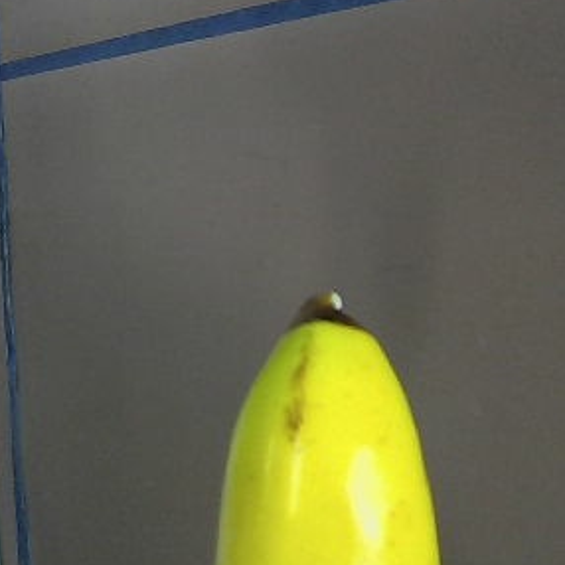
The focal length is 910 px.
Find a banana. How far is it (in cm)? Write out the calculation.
Pixel: (326, 556)
Opposite edges: (226, 480), (427, 480)
Span in the image = 427 - 226 = 201 px
True span ≈ 3.3 cm
Distance from the camera = focal length · true span / span in the image = 910 · 3.3 / 201 = 14.9 cm
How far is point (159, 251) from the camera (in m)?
0.46
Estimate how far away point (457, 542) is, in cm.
36.4
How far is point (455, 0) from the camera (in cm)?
35.7
